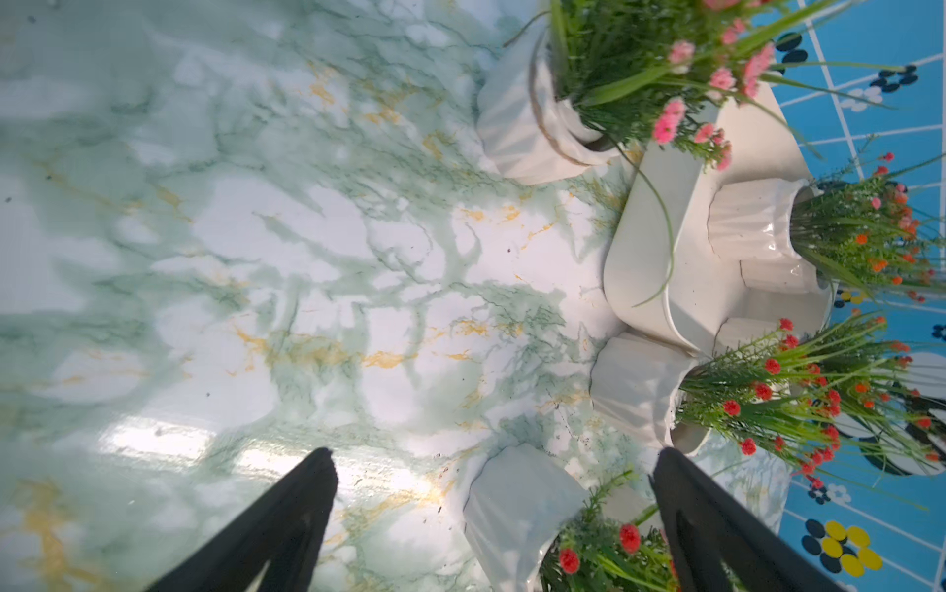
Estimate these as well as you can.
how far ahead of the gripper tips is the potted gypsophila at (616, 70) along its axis 11.6 centimetres
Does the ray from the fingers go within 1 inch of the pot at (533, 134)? no
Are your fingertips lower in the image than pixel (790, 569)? no
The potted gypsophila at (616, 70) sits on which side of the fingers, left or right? right
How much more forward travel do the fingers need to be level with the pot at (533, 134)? 15.8 centimetres
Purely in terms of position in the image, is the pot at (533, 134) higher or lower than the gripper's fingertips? higher
